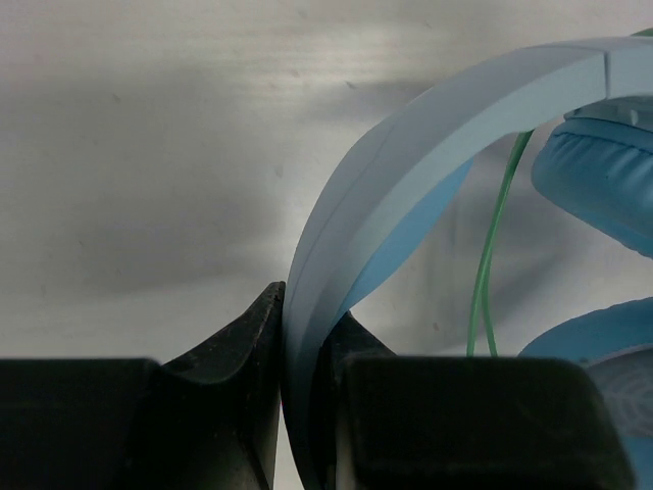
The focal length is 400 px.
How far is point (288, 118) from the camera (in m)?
0.17
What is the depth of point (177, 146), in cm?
16.2
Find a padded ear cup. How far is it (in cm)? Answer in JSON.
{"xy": [593, 168], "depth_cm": 11.2}
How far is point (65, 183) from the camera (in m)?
0.16
